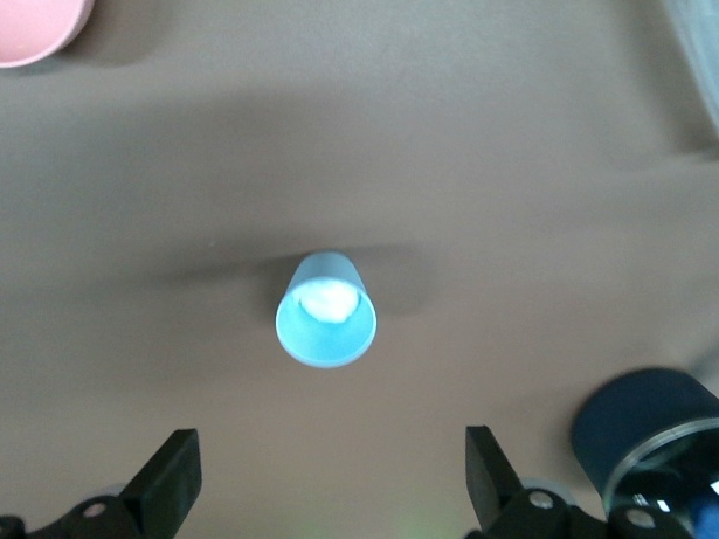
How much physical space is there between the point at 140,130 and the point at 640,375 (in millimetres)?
532

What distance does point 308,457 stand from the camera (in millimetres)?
502

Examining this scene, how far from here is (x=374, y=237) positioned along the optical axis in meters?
0.399

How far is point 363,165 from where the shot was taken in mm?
372

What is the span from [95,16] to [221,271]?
0.690ft

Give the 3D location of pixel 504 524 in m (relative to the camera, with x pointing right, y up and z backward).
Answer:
(0.031, -0.054, -0.095)

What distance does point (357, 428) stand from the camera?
0.489m

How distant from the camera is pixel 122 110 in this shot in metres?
0.345

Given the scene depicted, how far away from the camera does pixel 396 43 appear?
33.6 centimetres

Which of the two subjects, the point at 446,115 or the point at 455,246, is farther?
the point at 455,246

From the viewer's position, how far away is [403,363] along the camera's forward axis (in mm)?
457

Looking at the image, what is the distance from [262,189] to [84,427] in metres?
0.320

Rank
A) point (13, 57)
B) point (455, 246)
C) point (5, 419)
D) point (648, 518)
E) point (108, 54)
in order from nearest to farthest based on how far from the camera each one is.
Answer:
point (648, 518), point (13, 57), point (108, 54), point (455, 246), point (5, 419)

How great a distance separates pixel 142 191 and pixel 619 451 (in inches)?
19.57

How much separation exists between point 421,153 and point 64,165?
0.286 metres

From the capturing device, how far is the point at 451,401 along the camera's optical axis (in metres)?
0.482

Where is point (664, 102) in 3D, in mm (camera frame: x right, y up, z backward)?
(250, 137, -364)

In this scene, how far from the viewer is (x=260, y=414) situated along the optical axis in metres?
0.473

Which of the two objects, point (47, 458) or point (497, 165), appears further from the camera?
point (47, 458)

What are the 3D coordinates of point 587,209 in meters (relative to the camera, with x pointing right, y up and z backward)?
(0.203, 0.053, -0.399)

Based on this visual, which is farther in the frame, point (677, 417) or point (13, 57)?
point (677, 417)

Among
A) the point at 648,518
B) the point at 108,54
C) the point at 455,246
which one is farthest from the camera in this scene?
the point at 455,246

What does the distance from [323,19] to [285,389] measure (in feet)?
1.106
